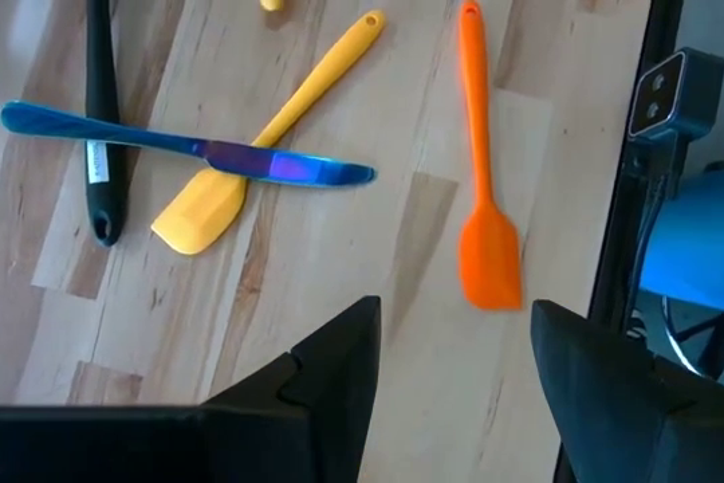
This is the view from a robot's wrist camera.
Along its own axes, the gripper should go toward the black utensil handle by 208 millimeters left and 16 millimeters up.
For the fingertips to be even with the yellow utensil at 197,216, the arm must advance 172 millimeters.
Along where the gripper points, the separation between its tips and the black utensil handle is 180 millimeters.
Relative to the end effector, the yellow utensil at 197,216 falls on the left.
